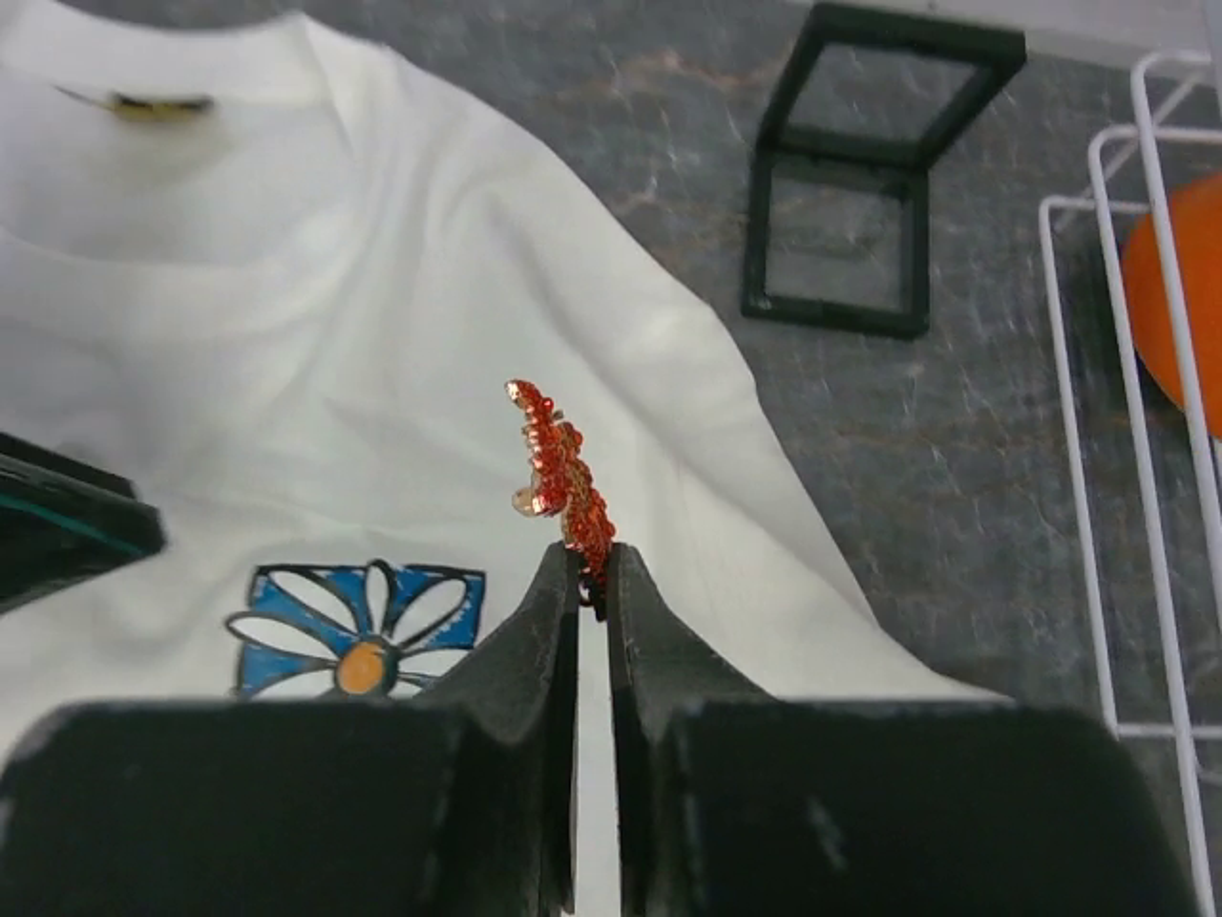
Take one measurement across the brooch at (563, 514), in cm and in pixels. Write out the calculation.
Real size ≈ 4.7 cm
Endpoints: (516, 381), (600, 618)
Apparent size = √((600 - 516)² + (618 - 381)²) = 251 px
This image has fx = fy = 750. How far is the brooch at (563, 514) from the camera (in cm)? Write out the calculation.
Depth = focal length · real size / apparent size = 750 · 4.7 / 251 = 14.0 cm
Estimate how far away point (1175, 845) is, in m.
0.24
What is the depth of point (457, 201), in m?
0.27
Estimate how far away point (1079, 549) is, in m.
0.27
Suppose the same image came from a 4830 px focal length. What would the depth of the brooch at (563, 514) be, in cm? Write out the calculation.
Depth = focal length · real size / apparent size = 4830 · 4.7 / 251 = 90.4 cm
